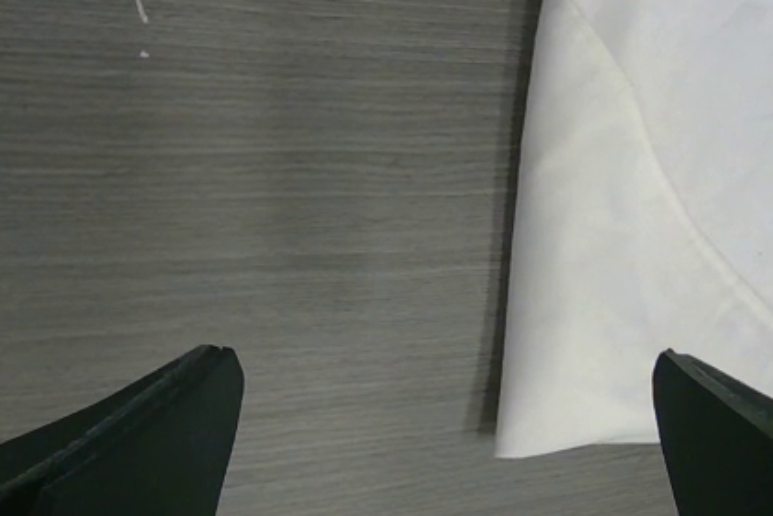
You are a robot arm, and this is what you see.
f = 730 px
Q: Side of the cloth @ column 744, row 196 with respect to the end effector: left or right?
A: Right
Q: How much approach distance remains between the fingertips and the cloth?
A: 0.202 m
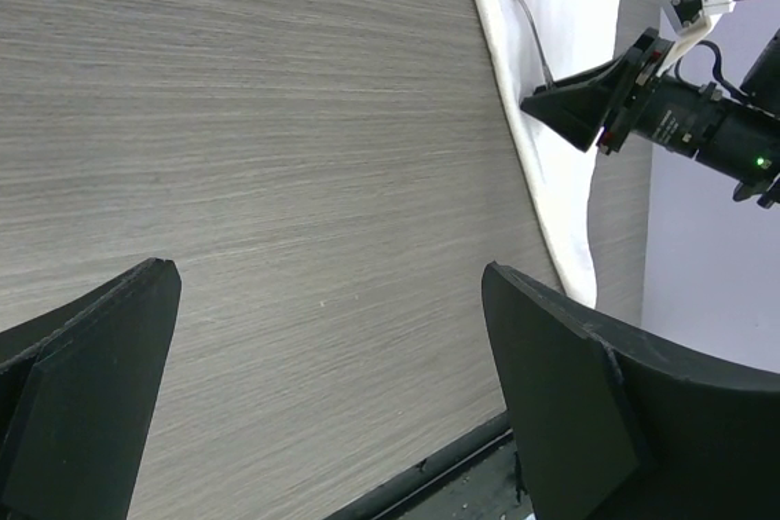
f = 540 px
Q: Side of the black strip @ column 384, row 504 with respect to the end effector: left or right?
A: Right
Q: How much approach distance remains between the fingertips and the black strip @ column 384, row 504?
A: 0.014 m
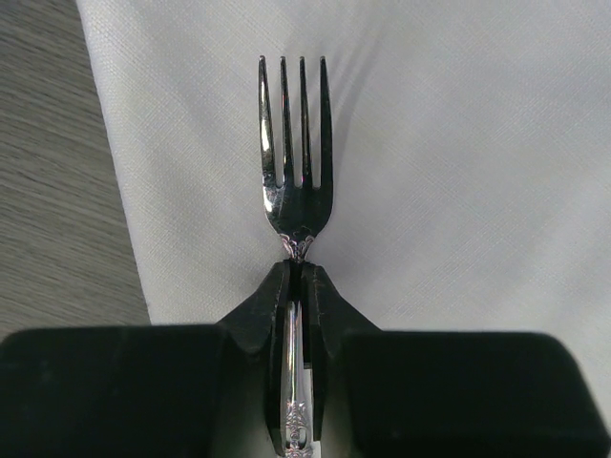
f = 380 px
Q: Side of the cloth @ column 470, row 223 with respect to the end effector: left or right?
A: Right
Q: How much approach distance remains between the fingertips and the silver fork?
A: 0.012 m
